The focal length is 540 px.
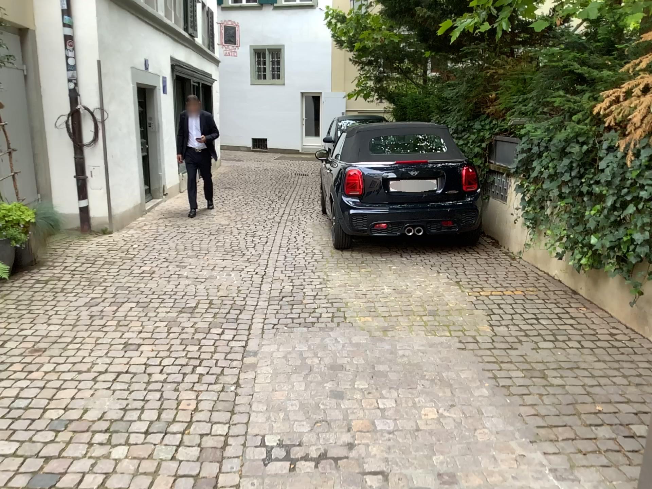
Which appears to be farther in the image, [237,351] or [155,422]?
[237,351]

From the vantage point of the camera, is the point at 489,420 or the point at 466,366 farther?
the point at 466,366

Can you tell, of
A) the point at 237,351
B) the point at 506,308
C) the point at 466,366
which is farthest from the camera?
the point at 506,308

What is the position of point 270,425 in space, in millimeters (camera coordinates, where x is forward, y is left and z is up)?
(2713, 254, -906)

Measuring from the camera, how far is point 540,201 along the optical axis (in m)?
4.66

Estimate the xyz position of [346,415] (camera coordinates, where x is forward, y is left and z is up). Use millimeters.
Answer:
(2801, -134, -883)

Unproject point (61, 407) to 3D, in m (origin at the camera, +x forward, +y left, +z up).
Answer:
(2.81, 1.35, -0.85)

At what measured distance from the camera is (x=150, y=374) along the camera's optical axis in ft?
10.5

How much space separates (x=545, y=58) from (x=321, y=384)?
3.24 metres

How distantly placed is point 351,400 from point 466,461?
0.73 meters

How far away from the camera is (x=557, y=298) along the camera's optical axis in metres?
4.58

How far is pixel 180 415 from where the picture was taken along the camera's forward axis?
9.14 feet

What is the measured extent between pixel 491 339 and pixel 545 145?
1.84m

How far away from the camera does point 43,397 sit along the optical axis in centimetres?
291

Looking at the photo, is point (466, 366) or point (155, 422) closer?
point (155, 422)

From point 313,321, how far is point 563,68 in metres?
2.82

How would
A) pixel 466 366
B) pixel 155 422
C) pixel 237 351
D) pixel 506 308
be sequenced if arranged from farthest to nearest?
1. pixel 506 308
2. pixel 237 351
3. pixel 466 366
4. pixel 155 422

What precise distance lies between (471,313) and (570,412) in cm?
148

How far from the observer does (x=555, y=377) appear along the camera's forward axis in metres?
3.20

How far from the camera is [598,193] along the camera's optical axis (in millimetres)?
3965

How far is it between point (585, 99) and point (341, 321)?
2417mm

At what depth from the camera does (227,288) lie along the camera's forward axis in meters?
4.90

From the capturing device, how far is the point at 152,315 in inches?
163
